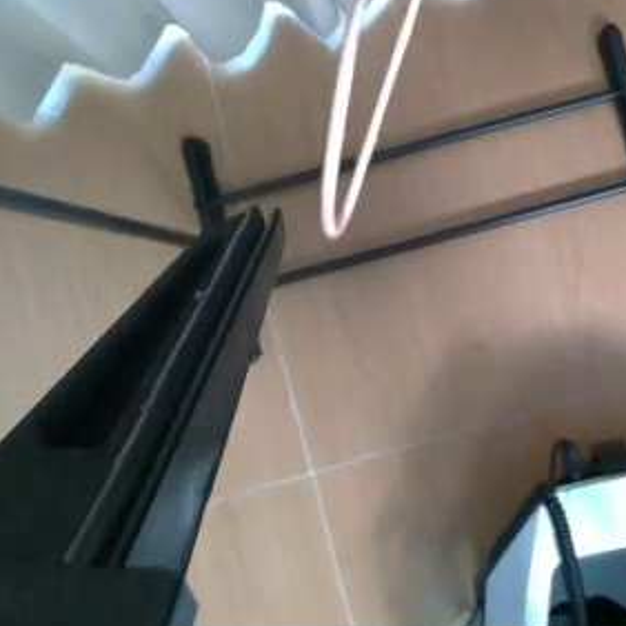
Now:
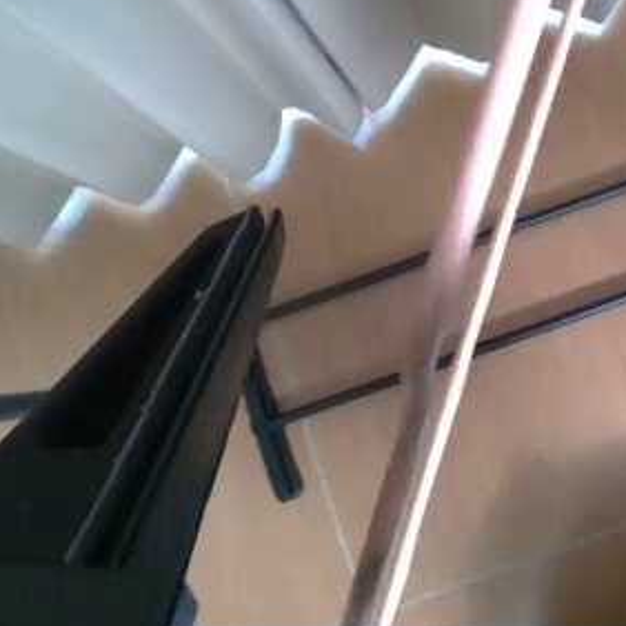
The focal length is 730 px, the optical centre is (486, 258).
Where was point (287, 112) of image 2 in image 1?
[270, 4]
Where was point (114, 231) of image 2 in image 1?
[101, 106]
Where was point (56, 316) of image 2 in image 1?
[38, 183]
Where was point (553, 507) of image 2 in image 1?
[487, 386]
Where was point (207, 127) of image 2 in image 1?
[195, 10]
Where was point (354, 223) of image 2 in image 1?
[324, 118]
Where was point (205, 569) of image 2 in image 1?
hidden
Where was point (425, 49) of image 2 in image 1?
out of view
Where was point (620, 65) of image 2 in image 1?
out of view
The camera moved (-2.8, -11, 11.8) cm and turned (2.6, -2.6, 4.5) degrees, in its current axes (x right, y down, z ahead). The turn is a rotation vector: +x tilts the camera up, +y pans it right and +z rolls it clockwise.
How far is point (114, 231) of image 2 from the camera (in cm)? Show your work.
Same point in image 1: (101, 106)
Lens distortion: small
Without the rotation = (101, 106) rotated by (-2.6, 2.6, -4.5) degrees = (136, 172)
Parallax in y = 172 - 231 = -59 px
Pixels from centre = 172 - 258 = -86 px
Depth = (focal length * move down - pixels from centre * move ahead) / parallax = (730 * (-11) - (-86) * 11.8) / (-59) = (-8030 - (-1014.8)) / (-59) = -7015.2 / (-59) = 118.9 cm
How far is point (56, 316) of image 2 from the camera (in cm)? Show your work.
Same point in image 1: (38, 183)
Lens distortion: small
Without the rotation = (38, 183) rotated by (-2.6, 2.6, -4.5) degrees = (80, 251)
Parallax in y = 251 - 316 = -65 px
Pixels from centre = 251 - 258 = -7 px
Depth = (focal length * move down - pixels from centre * move ahead) / parallax = (730 * (-11) - (-7) * 11.8) / (-65) = (-8030 - (-82.6)) / (-65) = -7947.4 / (-65) = 122.3 cm
